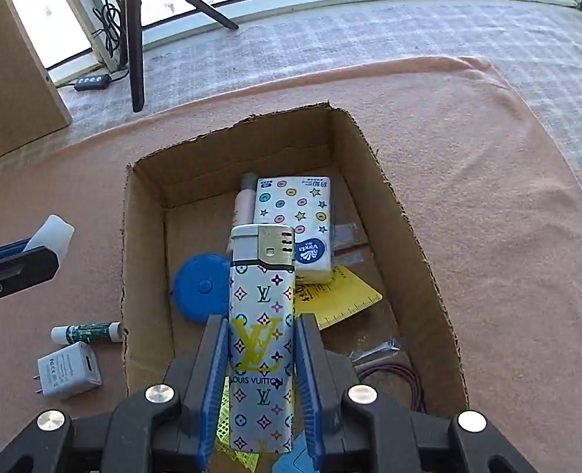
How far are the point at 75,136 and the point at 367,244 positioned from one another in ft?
1.244

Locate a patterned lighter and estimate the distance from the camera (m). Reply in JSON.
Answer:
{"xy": [262, 336], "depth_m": 0.115}

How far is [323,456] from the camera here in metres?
0.065

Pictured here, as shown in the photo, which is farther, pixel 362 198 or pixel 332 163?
pixel 332 163

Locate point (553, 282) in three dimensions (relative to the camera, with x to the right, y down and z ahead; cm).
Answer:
(20.6, 3.6, 22.7)

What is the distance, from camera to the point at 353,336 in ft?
0.751

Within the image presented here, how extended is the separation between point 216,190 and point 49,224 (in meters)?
0.150

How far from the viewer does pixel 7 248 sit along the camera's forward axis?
0.494ft

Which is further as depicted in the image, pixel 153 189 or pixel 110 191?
pixel 110 191

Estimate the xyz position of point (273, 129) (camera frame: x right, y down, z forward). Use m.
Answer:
(-0.013, -0.080, 0.261)

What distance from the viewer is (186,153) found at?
0.260 metres

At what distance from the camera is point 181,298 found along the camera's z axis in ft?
0.785

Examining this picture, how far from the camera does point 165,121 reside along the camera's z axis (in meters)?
0.365

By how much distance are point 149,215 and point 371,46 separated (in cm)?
33.3

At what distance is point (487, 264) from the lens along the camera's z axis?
0.244 meters

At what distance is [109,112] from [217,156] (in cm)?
23.6

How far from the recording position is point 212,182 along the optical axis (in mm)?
288

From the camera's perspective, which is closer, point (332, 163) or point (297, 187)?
point (297, 187)
